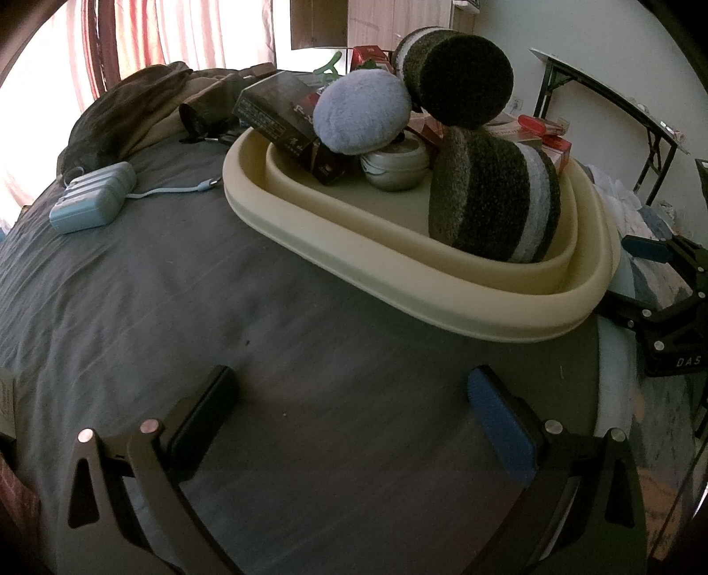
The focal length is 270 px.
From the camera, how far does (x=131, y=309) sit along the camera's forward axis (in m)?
0.116

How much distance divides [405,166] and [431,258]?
0.073 m

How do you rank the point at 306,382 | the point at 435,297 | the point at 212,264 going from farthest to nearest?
the point at 212,264 > the point at 306,382 > the point at 435,297

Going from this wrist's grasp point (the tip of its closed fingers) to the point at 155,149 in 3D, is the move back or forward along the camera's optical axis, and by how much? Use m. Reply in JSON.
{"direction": "forward", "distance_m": 0.123}

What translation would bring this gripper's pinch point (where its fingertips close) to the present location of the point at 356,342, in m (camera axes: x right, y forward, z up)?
(0.003, -0.020, 0.012)

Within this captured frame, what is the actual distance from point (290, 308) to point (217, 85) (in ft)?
0.936

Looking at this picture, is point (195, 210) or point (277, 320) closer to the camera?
point (277, 320)

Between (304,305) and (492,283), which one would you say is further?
(304,305)

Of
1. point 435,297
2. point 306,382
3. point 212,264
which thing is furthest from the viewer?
point 212,264

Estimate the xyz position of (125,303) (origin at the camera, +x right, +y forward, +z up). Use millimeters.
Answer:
(-132, 118, -10)

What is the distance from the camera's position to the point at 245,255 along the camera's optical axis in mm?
138

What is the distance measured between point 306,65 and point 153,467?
2.396 meters

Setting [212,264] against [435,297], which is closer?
[435,297]

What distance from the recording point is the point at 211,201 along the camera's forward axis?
0.171 m

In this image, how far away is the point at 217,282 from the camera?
5.00 inches

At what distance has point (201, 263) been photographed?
13.5 centimetres

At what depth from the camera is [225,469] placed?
7.5 centimetres

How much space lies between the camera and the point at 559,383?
0.095 metres

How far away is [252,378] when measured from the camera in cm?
9.9

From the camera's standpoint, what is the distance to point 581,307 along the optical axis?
0.068m

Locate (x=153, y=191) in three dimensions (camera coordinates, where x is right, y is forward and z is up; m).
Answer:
(-0.175, 0.184, 0.084)

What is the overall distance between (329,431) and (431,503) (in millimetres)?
48

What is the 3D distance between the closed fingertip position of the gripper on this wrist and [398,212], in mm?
79

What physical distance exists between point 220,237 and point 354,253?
10.4 cm

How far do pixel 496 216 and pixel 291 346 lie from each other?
0.308 ft

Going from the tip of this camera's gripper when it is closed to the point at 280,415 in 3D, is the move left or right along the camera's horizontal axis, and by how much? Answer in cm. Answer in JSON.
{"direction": "left", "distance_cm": 2.6}

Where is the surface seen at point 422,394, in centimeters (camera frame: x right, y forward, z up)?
(2.8, 9.7, -4.2)
